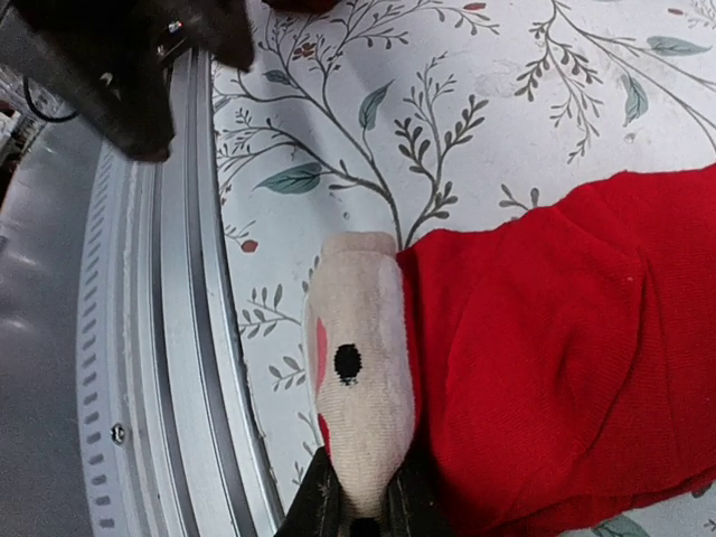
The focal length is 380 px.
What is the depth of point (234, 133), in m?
0.186
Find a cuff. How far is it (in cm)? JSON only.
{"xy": [358, 358], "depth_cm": 8.1}
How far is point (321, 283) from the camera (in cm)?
9.5
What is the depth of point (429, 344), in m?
0.095
